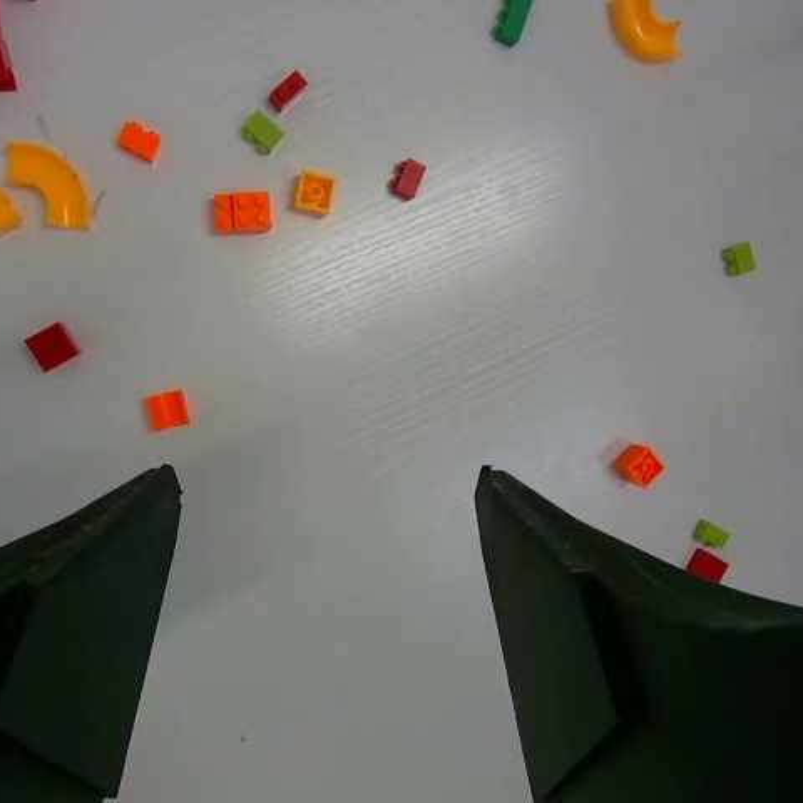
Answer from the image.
Question: To push the orange two-stud brick at (168, 409) off the nearer of the photo's left and right edges, which side of it do I poke, right or left?
Answer: right

Question: A person faces the camera. To push the orange lego at (639, 467) toward the orange two-stud brick at (168, 409), which way should they slide it, their right or left?
Answer: right

Question: Suppose a fan blew on the orange lego at (639, 467) from the side that faces the centre of the picture. Which way would it get pushed, right or left?
Answer: right

